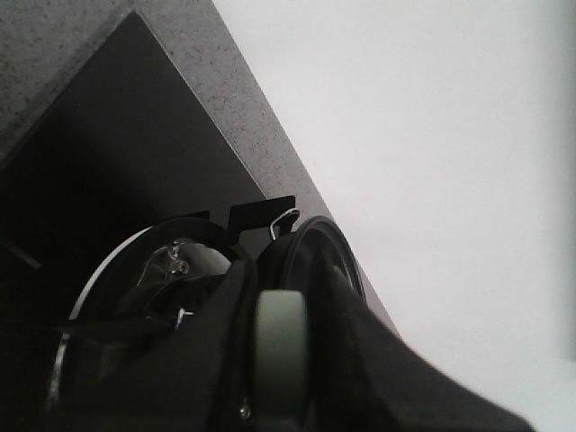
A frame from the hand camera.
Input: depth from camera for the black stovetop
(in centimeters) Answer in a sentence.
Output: The camera is 25.0 cm from the black stovetop.
